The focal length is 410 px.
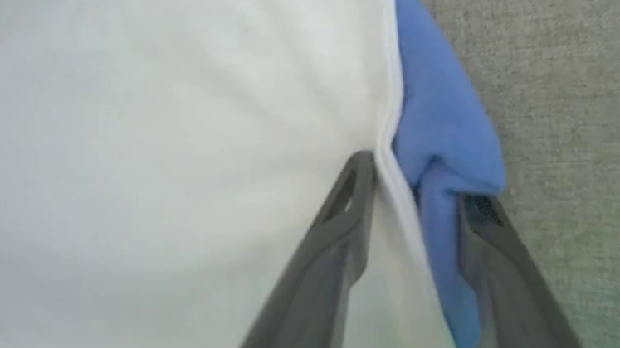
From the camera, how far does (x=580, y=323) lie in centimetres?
8.1

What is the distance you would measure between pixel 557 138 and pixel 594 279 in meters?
0.031

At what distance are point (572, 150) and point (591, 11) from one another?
0.032 meters

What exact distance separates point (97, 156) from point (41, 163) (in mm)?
23

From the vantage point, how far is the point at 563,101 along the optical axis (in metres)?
0.081

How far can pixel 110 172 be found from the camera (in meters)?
0.137

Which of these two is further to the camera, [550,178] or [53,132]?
[53,132]

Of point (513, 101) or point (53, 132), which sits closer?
point (513, 101)

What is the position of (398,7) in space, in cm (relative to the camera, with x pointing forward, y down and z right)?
(9.7, -4.1, 2.2)

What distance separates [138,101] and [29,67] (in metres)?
0.047

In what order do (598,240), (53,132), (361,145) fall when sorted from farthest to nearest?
(53,132) > (361,145) > (598,240)

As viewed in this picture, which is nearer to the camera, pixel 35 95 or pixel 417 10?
pixel 417 10

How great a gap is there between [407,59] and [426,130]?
0.019m

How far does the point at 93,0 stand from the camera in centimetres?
13.8

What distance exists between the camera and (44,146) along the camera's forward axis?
150 millimetres

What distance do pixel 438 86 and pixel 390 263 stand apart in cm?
4.2

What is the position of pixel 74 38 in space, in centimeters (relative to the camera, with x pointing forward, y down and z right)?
(14.2, -4.3, -7.4)

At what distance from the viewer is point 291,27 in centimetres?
11.0

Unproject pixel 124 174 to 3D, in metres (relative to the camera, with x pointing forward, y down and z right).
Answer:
(0.135, 0.000, -0.054)

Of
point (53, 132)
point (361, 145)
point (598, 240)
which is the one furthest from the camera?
point (53, 132)

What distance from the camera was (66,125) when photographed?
0.146 m

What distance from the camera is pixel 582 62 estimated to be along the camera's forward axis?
79 mm

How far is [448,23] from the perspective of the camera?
0.093m
